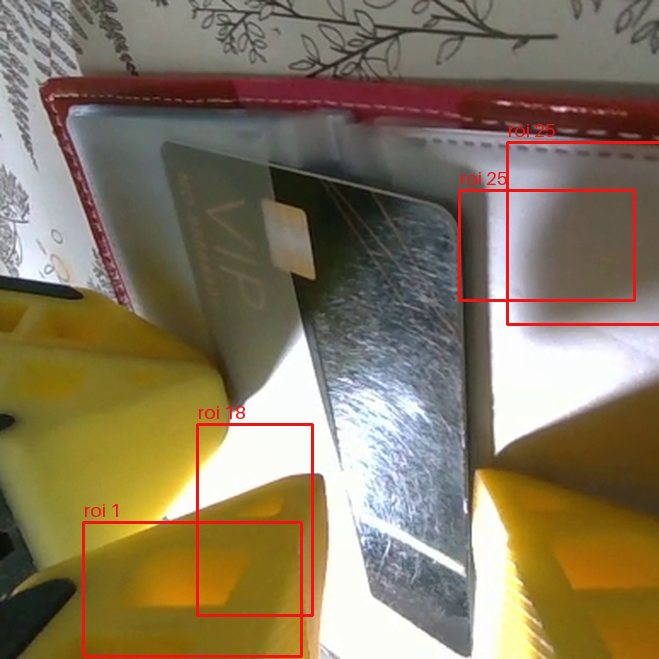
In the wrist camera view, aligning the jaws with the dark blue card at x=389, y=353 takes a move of 0.2cm to the left and 1.9cm up.
